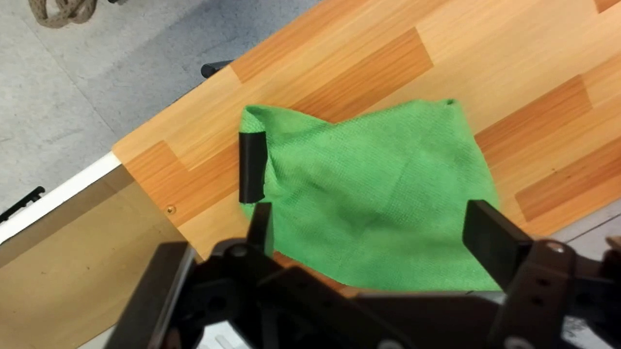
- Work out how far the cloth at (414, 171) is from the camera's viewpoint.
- About 21.5 cm
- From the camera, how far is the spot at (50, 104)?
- About 78.7 cm
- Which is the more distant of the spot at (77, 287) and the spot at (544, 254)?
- The spot at (77, 287)
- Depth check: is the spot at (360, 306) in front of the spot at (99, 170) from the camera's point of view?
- Yes
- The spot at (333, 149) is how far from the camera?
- About 22.1 cm
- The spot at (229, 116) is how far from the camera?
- About 25.2 cm
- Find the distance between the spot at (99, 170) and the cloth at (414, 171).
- About 23.5 cm
